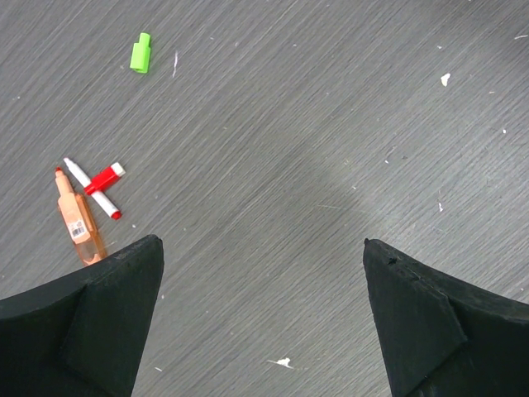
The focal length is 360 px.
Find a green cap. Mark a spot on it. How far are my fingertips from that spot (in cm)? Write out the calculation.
Where the fingertips would meet: pixel (262, 243), depth: about 14.9 cm
Green cap: pixel (143, 45), depth: about 33.1 cm
Forward = object depth - fingertip depth = 33.1 - 14.9 = 18.2 cm
Right of the fingertips: about -11.4 cm
Down from the fingertips: about -16.2 cm
Distance = sqrt(forward^2 + right^2 + down^2) = sqrt(18.2^2 + (-11.4)^2 + (-16.2)^2) = 26.9 cm
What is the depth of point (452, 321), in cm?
7.7
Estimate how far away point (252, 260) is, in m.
0.322
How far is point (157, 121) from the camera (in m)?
0.340
